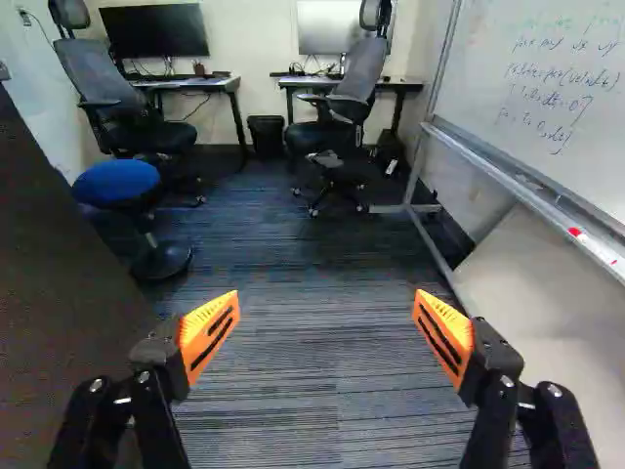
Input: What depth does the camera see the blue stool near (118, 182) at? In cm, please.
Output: It's 94.0 cm away.
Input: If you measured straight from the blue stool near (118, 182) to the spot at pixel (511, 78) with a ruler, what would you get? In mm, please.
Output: ~1508 mm
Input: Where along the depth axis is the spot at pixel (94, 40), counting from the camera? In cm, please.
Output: I'd estimate 141.0 cm.
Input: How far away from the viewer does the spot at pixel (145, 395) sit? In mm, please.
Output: The depth is 96 mm.
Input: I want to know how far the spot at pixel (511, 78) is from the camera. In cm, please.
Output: 77.1 cm or so.
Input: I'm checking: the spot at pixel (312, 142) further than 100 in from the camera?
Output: no
